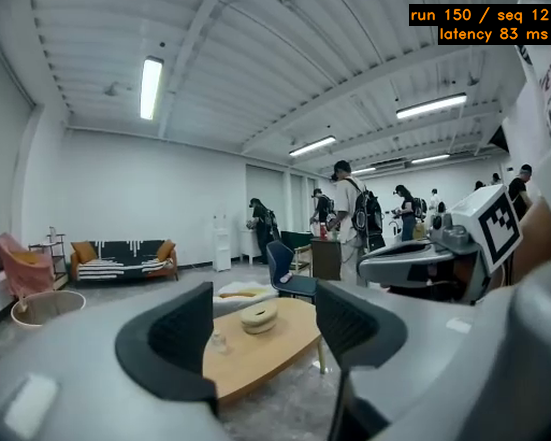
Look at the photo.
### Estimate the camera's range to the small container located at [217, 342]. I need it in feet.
2.1 feet.

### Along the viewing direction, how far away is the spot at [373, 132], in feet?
10.5 feet.

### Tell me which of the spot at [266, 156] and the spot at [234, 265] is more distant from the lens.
The spot at [266, 156].

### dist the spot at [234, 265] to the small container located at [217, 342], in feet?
10.3 feet.

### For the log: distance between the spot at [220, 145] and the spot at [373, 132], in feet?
12.1 feet.

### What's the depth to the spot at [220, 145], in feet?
11.5 feet.

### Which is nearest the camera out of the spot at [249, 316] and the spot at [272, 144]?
The spot at [249, 316].

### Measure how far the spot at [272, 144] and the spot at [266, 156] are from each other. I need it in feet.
1.9 feet.

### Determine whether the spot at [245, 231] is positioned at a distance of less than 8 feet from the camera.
No.

